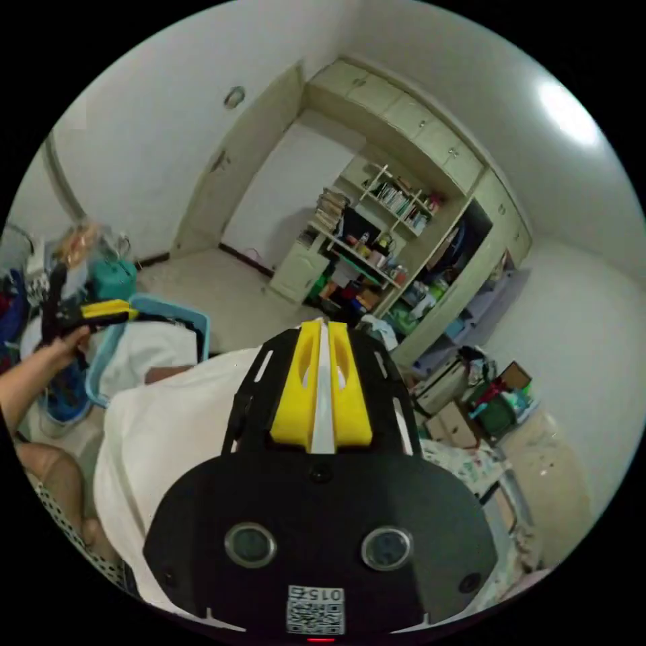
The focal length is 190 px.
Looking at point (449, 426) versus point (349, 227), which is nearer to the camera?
point (449, 426)

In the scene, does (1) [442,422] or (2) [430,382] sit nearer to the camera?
(1) [442,422]

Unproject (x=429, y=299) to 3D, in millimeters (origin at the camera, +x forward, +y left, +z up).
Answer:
(3097, -2044, 546)

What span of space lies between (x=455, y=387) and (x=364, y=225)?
3.116 m

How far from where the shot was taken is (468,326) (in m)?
3.262

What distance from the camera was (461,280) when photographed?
2.773 metres

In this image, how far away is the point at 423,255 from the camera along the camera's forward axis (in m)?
2.808

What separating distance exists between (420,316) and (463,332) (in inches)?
47.19

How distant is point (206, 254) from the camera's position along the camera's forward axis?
113.34 inches

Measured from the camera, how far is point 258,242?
3260 mm

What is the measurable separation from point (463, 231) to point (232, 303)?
3953 mm

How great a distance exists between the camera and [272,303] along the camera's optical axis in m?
2.859

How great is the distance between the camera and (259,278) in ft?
10.691

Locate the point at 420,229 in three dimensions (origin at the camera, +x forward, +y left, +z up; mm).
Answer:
(2999, -1953, 1894)

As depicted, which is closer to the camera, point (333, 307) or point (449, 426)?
point (449, 426)

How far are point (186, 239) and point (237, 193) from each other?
4.073ft

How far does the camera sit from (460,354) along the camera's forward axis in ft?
9.202

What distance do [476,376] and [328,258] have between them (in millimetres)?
2996

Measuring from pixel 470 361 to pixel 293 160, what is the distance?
4555mm

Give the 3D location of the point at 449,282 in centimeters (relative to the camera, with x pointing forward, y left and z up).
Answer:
(299.1, -247.5, 88.8)

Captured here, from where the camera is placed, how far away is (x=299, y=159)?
2520mm
